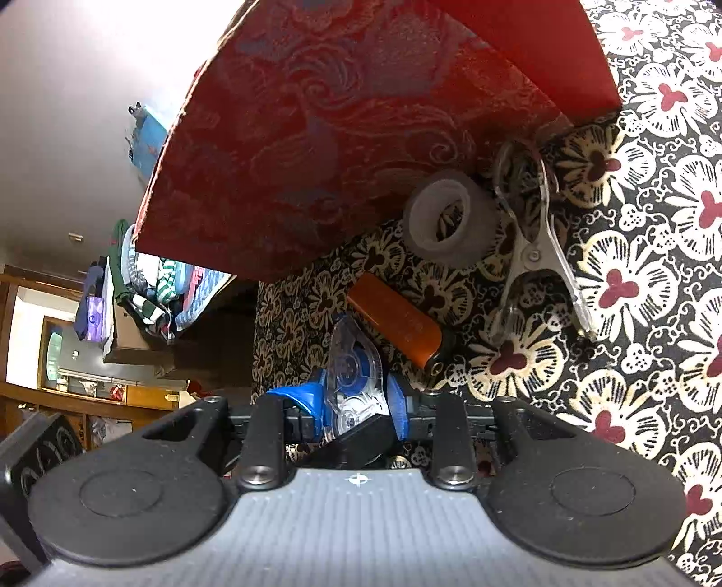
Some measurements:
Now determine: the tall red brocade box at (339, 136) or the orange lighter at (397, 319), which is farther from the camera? My answer is the orange lighter.
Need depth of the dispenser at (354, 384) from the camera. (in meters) About 0.167 m from the camera.
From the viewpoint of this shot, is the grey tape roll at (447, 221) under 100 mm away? no
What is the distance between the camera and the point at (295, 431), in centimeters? Depth: 9.4 cm.
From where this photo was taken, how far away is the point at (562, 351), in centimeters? 10.3 cm.
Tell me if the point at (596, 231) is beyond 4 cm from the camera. yes
